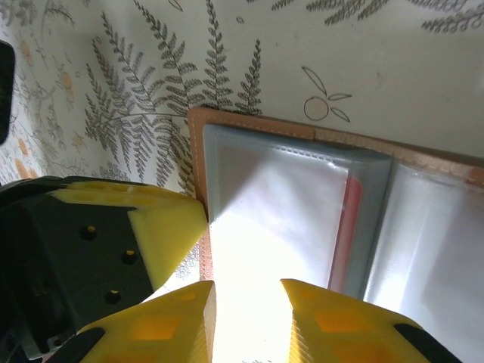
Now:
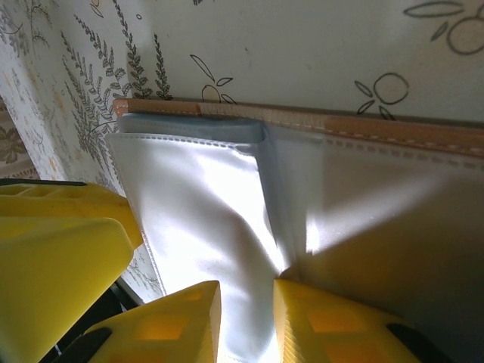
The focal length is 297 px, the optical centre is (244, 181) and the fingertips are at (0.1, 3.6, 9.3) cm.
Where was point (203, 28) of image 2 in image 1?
[329, 45]
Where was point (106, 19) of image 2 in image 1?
[186, 13]
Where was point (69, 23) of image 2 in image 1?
[120, 6]
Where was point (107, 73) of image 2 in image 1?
[166, 65]
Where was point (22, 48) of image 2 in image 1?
[19, 18]
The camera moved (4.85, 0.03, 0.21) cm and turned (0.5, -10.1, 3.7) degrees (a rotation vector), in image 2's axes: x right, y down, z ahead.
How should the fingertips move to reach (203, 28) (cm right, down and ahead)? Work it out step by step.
Match in image 1: (329, 45)
Lens distortion: small
Without the rotation = (329, 45) rotated by (-0.5, 10.1, -3.7) degrees = (379, 32)
Disparity in x = 379 − 203 = 176 px
Pixels from centre = 379 − 244 = 135 px
Depth = (focal length × move right − pixels from centre × move ahead) / disparity = (297 × 4.85 − 135 × 0.21) / 176 = (1440.45 − 28.35) / 176 = 1412.1 / 176 = 8.0 cm
Right of the camera = (x − centre x) × depth / focal length = (203 − 244) × 8.0 / 297 = -1.1 cm
Down from the camera = (y − centre y) × depth / focal length = (28 − 181) × 8.0 / 297 = -4.1 cm
From the fingertips = (right, down, depth) − fingertips = (-1.1, -4.1, 8.0) − (0.1, 3.6, 9.3) = (-1.2, -7.7, -1.3) cm
Between the fingers? no
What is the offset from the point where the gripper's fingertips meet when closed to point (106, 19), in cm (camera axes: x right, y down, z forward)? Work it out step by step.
Match in image 1: (186, 13)
Lens distortion: small
Without the rotation = (186, 13) rotated by (-0.5, 10.1, -3.7) degrees = (229, 22)
Disparity in x = 229 − 106 = 123 px
Pixels from centre = 229 − 244 = -15 px
Depth = (focal length × move right − pixels from centre × move ahead) / disparity = (297 × 4.85 − (-15) × 0.21) / 123 = (1440.45 − (-3.15)) / 123 = 1443.6 / 123 = 11.7 cm
Right of the camera = (x − centre x) × depth / focal length = (106 − 244) × 11.7 / 297 = -5.4 cm
Down from the camera = (y − centre y) × depth / focal length = (19 − 181) × 11.7 / 297 = -6.4 cm
From the fingertips = (right, down, depth) − fingertips = (-5.4, -6.4, 11.7) − (0.1, 3.6, 9.3) = (-5.5, -10.0, 2.4) cm
Between the fingers? no
